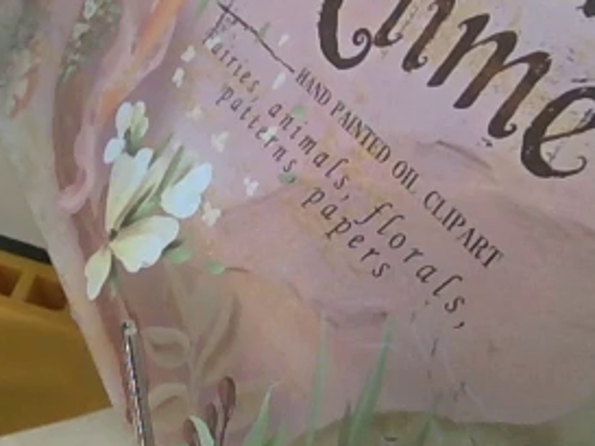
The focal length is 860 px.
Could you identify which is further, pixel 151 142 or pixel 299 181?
pixel 151 142

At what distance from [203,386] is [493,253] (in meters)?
0.04

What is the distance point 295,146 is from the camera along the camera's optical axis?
4.75 inches

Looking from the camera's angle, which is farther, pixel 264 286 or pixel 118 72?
pixel 118 72

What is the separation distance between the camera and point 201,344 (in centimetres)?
12.2

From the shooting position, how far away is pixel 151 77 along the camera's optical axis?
151 mm

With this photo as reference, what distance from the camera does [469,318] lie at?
9.7cm

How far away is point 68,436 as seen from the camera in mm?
289

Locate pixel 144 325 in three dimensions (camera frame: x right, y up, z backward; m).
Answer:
(-0.024, -0.016, -0.132)

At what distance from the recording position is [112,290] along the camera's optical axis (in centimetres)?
14.1

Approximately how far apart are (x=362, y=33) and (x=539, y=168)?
0.03 metres

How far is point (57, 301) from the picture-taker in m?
0.20

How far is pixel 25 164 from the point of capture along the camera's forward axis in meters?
0.18

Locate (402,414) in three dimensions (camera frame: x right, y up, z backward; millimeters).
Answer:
(12, -22, -99)

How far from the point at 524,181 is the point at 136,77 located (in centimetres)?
8.1

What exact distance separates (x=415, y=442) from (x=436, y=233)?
0.078ft

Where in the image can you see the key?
[136,412]

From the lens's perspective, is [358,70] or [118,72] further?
[118,72]
